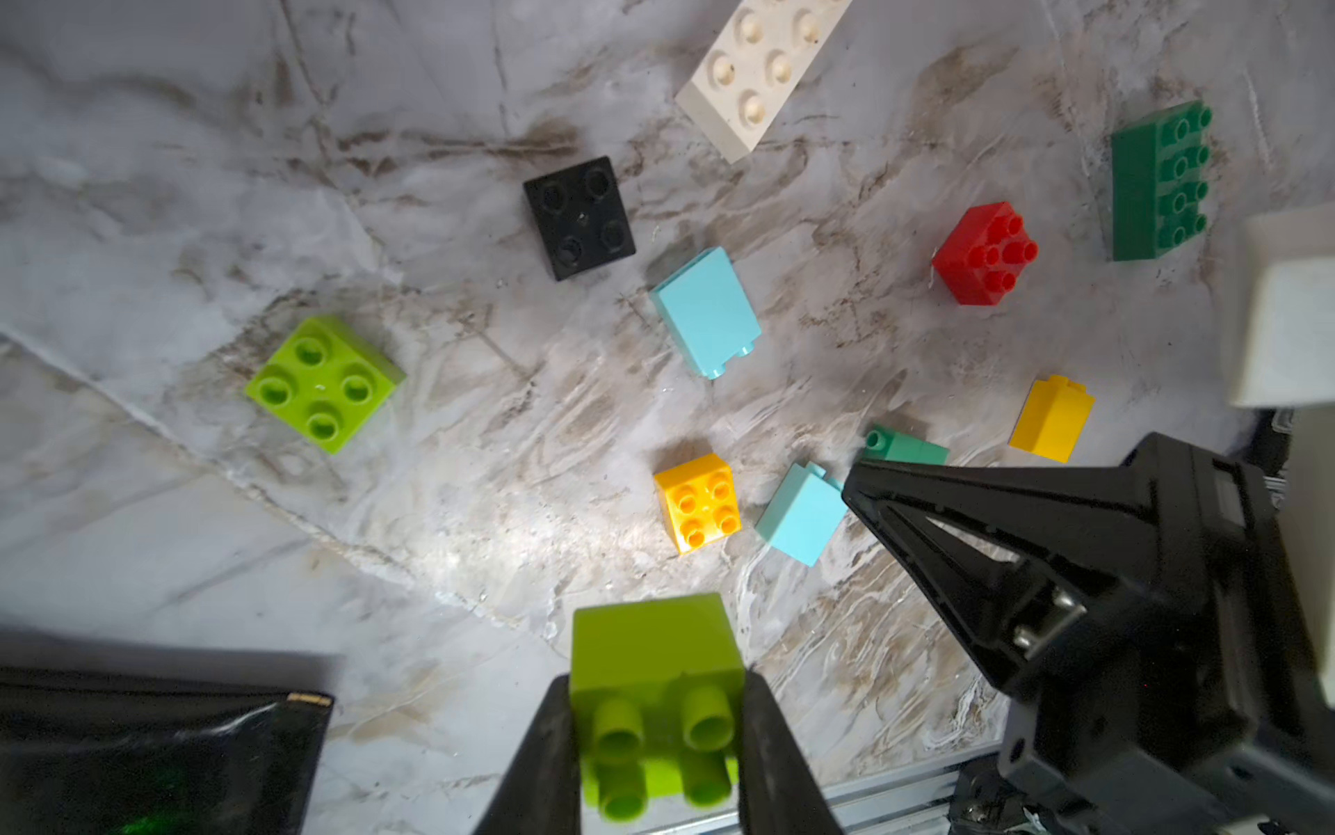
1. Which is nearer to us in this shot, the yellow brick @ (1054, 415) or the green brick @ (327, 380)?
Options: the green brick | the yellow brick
the green brick
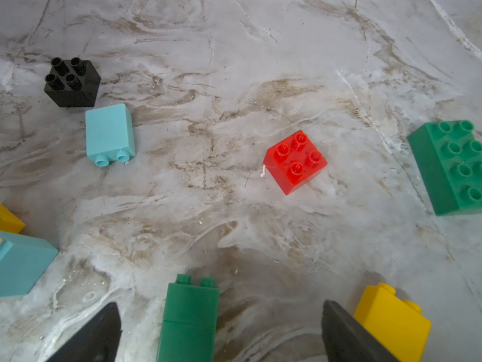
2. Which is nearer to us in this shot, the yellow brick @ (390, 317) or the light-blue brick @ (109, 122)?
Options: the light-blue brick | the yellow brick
the yellow brick
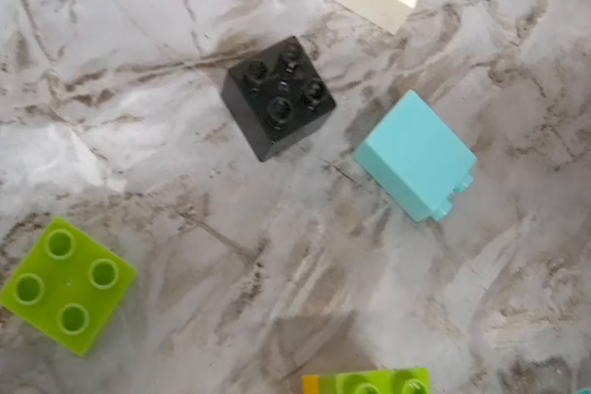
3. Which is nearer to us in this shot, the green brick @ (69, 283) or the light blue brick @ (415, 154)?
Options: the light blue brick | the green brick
the green brick
